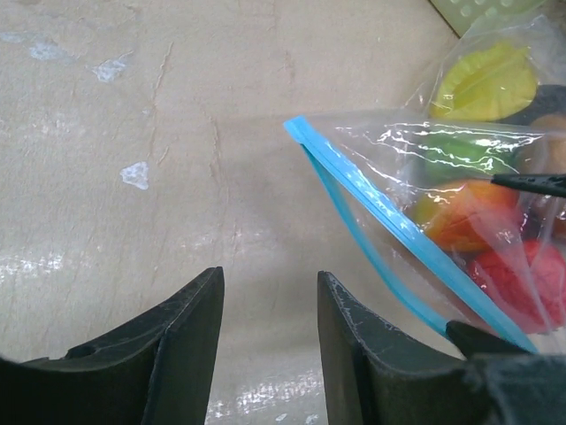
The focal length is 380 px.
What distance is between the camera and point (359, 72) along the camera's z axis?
30.4cm

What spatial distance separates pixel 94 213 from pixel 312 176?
0.14 m

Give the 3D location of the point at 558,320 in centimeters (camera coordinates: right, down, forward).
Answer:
(18.2, 7.1, 24.6)

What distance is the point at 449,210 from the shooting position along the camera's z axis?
0.850ft

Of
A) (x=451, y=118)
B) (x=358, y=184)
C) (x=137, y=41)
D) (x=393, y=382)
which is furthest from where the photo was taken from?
(x=451, y=118)

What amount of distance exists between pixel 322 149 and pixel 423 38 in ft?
0.68

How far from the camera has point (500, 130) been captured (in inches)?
10.15

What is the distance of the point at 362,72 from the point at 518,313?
0.21m

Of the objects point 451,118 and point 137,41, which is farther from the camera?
point 451,118

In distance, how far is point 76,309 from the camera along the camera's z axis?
211 millimetres

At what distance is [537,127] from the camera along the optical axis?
0.25 meters

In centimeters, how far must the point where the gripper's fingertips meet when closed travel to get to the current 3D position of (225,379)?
11.5

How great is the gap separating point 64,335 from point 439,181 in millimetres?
261

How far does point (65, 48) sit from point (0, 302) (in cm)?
15.2

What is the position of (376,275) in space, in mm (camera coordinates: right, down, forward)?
(68, 46, 275)

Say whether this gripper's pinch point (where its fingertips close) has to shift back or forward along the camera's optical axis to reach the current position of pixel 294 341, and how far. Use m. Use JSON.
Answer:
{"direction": "forward", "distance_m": 0.099}

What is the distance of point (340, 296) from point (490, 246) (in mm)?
186

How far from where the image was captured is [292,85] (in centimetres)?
28.1

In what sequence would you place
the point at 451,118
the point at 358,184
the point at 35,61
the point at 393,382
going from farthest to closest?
the point at 451,118 > the point at 35,61 > the point at 358,184 > the point at 393,382

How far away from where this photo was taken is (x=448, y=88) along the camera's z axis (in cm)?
27.7

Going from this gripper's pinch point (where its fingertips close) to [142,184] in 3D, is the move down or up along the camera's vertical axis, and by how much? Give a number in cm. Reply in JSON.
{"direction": "up", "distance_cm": 4.2}

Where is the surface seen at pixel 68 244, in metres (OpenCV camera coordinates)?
(-0.121, 0.018, 0.215)

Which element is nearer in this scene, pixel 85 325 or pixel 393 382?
pixel 393 382

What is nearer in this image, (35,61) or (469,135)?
(35,61)

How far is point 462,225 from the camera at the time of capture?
0.830 feet

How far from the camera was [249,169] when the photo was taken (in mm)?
259

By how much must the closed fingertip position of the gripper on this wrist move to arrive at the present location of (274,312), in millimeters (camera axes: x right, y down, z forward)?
(0, 40, 98)
